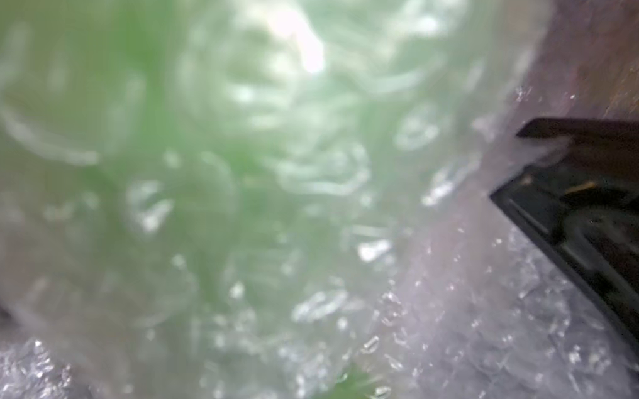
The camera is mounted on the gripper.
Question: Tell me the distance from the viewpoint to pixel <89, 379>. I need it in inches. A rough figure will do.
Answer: 5 inches

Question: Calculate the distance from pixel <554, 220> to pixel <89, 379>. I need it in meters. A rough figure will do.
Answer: 0.12 meters

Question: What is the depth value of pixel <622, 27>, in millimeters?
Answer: 323 millimeters

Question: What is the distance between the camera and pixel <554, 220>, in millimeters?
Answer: 97 millimeters

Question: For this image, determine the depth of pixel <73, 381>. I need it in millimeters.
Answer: 113 millimeters

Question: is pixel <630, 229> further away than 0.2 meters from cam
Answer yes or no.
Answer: no

